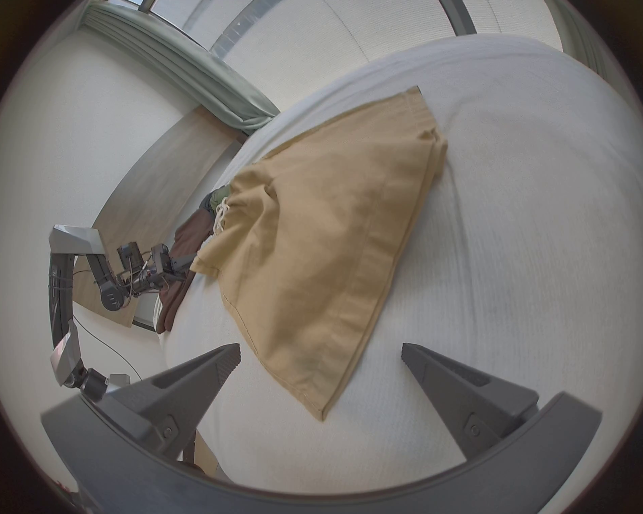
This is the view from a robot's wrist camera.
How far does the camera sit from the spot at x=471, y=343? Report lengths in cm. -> roughly 7.1 cm
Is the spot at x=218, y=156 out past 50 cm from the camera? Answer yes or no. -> yes
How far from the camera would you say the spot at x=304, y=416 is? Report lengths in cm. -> roughly 10.4 cm
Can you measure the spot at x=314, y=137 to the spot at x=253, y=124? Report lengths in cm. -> roughly 115.2 cm
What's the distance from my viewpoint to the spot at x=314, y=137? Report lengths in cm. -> roughly 26.6 cm
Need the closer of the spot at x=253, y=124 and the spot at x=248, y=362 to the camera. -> the spot at x=248, y=362
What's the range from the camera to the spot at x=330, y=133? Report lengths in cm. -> roughly 24.7 cm
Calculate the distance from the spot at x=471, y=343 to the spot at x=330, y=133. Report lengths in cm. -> roughly 31.0 cm
